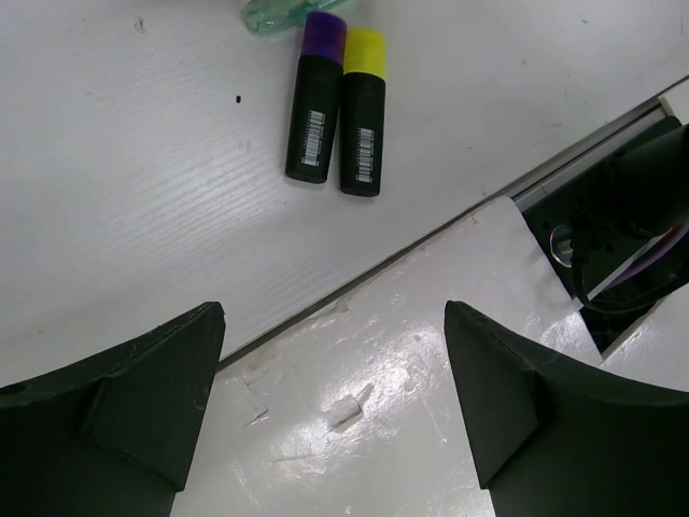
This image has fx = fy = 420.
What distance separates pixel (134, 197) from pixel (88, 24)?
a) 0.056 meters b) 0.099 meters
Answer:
b) 0.099 meters
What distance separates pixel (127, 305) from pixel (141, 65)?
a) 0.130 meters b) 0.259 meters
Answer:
a) 0.130 meters
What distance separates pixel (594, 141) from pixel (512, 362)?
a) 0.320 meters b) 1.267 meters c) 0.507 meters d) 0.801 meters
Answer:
a) 0.320 meters
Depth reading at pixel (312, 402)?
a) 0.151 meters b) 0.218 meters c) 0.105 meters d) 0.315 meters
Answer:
b) 0.218 meters
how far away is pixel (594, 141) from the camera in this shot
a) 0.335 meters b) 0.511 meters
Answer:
a) 0.335 meters
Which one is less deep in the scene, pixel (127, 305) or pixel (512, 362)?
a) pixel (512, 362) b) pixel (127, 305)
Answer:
a) pixel (512, 362)
